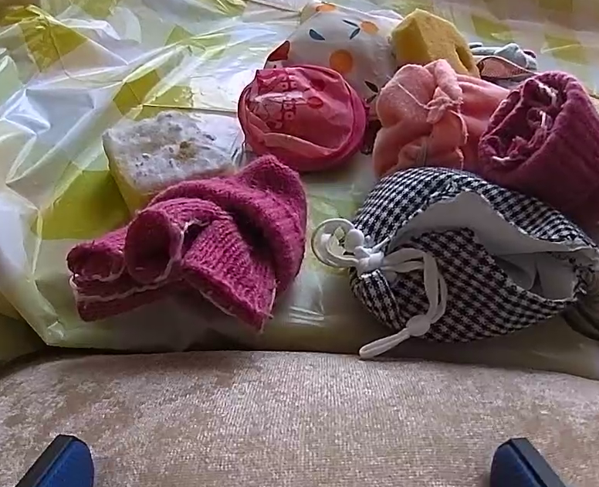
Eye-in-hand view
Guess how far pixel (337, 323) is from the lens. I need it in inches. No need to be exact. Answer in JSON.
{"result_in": 8}
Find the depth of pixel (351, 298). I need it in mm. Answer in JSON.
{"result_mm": 204}
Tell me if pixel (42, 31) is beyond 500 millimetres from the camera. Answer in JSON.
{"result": false}
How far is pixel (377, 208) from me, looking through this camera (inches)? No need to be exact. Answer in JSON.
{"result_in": 8}
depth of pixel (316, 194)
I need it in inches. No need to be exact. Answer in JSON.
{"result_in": 10}
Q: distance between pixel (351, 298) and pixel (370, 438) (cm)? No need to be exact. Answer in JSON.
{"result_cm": 9}
